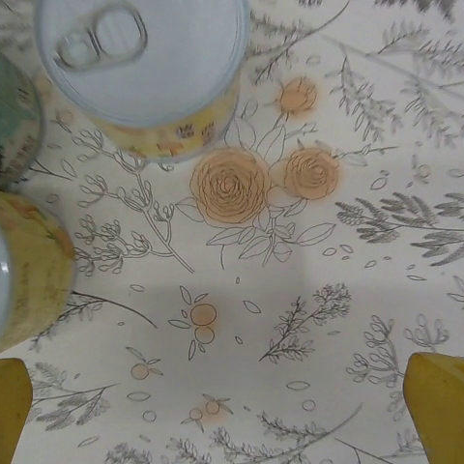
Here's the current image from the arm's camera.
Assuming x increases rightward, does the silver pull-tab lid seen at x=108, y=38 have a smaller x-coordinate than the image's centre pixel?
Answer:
yes
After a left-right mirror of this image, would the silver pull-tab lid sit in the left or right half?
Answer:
right
